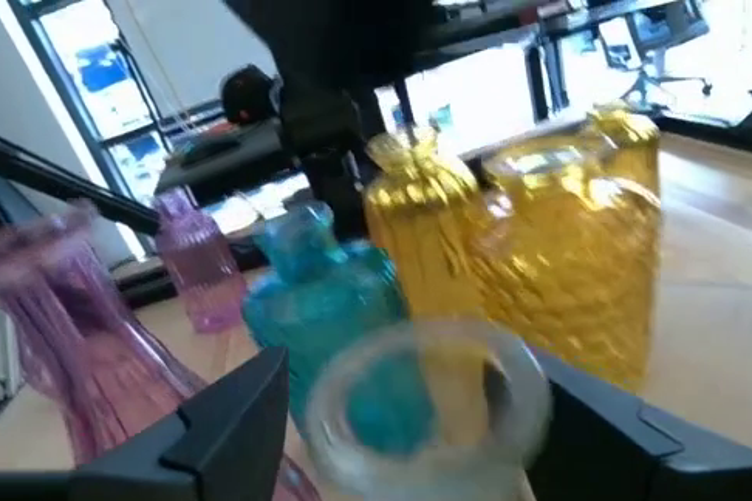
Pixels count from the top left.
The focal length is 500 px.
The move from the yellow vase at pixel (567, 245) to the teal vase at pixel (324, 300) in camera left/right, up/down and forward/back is 8.4 cm left, 1.9 cm down and 0.1 cm forward.
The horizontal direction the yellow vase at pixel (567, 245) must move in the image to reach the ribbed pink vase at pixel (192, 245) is left.
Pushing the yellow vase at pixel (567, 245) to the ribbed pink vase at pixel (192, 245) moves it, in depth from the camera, farther
